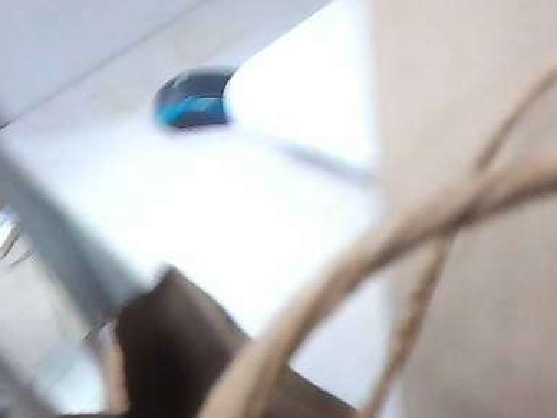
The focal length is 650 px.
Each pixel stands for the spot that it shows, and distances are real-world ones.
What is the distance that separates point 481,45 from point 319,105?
1.178 feet

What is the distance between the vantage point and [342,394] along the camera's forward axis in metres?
0.375

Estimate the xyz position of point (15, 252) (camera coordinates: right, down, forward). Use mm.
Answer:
(-718, 117, 1752)

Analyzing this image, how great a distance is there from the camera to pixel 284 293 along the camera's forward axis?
1.431 ft

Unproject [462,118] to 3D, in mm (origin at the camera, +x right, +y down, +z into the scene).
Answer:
(40, -20, 144)

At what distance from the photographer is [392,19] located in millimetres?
142

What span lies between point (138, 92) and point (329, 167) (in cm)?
24.2

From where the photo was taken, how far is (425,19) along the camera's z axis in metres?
0.136

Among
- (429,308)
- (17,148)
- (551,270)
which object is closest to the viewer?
(551,270)

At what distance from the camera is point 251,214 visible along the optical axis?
0.496 m

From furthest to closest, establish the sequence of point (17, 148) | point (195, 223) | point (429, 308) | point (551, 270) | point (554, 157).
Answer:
point (17, 148), point (195, 223), point (429, 308), point (551, 270), point (554, 157)

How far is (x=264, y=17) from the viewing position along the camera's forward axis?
27.74 inches

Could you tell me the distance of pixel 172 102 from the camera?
1.888 feet

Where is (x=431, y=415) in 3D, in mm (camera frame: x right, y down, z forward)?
(57, 78, 247)

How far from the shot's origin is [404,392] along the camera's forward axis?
25.4 cm

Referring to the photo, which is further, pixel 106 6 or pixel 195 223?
pixel 106 6

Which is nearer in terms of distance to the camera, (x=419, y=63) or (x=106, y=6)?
(x=419, y=63)

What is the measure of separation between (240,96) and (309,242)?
0.443 ft

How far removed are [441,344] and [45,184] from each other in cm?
46.2

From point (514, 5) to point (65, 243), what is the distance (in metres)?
0.712

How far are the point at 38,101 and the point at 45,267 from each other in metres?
0.208

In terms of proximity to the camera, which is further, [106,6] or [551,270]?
[106,6]

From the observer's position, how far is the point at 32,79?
2.154 feet
